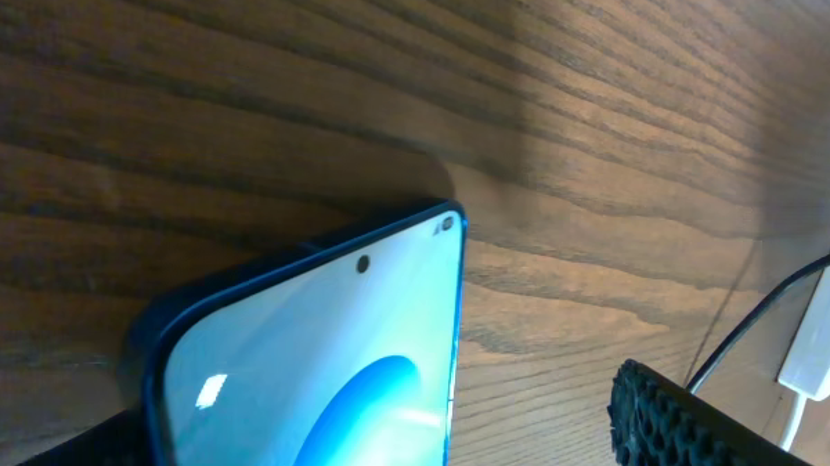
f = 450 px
Looking down the gripper's axis, the fingertips are behind the white block @ <827, 338> by 17.5 cm.
The sideways correction needed to align the end effector with the white block @ <827, 338> is 27.9 cm right.
